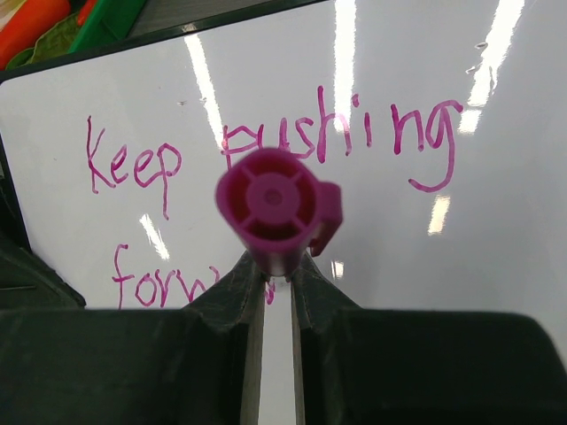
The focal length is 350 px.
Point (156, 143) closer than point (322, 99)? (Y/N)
N
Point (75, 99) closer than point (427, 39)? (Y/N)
N
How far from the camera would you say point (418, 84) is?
6.2 in
